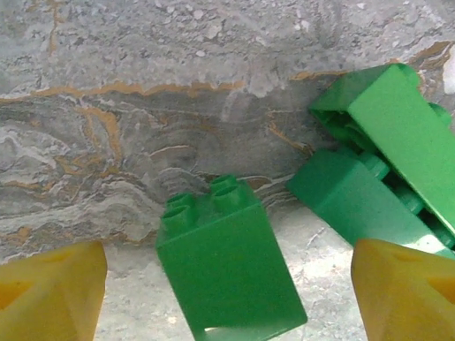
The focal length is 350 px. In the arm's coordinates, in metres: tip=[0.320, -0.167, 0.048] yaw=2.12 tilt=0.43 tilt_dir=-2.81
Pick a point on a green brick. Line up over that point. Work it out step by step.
Green brick: at (231, 266)
Going straight down, the gripper lands at: (227, 259)
Offset right in the image ≈ 0.001 m
Offset up in the image ≈ -0.002 m
Image right, in the arm's axes = (cos(yaw), sin(yaw)) = (cos(2.12), sin(2.12)) = (-0.522, 0.853)
Image up, in the arm's axes = (-sin(yaw), cos(yaw)) = (-0.853, -0.522)
Move = offset right × image right + offset up × image up = 0.001 × (-0.522, 0.853) + (-0.002) × (-0.853, -0.522) = (0.001, 0.002) m
Goal = tip + move = (0.320, -0.167) + (0.001, 0.002) = (0.321, -0.165) m
Distance to move = √(0.001² + 0.002²) = 0.002 m
Lined up before the move (within 0.02 m)? 0.002 < 0.02, so yes
